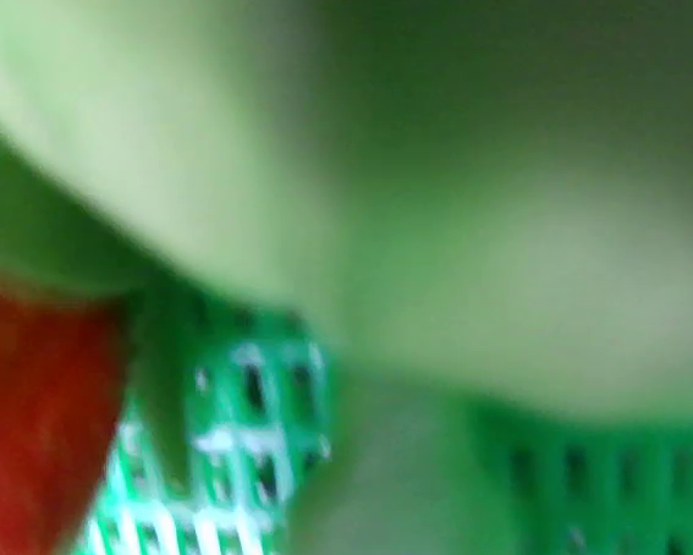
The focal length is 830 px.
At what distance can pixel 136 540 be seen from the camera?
0.116 m

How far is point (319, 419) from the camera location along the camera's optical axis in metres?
0.101

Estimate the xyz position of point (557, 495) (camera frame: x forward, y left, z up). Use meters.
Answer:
(0.095, -0.025, -0.026)

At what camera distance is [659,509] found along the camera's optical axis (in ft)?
0.302

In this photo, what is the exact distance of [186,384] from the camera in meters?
0.105

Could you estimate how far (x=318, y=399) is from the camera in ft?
0.330

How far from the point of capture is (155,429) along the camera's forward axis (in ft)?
0.355

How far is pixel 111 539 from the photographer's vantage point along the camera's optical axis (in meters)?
0.117

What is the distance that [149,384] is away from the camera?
0.106 metres

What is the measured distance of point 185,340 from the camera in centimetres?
10.3
